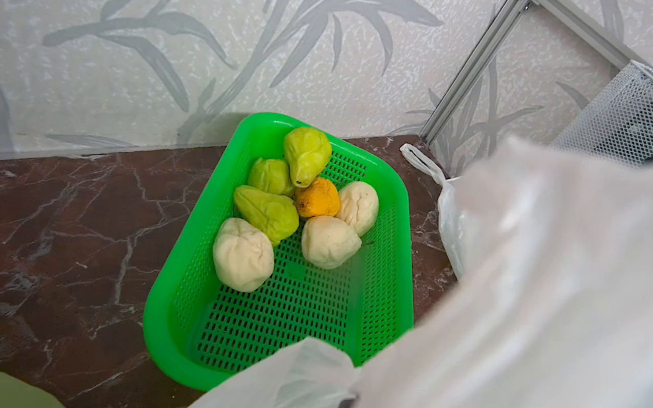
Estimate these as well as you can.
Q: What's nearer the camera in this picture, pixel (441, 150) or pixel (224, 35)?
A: pixel (224, 35)
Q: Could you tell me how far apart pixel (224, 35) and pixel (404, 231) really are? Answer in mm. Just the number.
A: 358
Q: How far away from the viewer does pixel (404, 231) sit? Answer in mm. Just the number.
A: 484
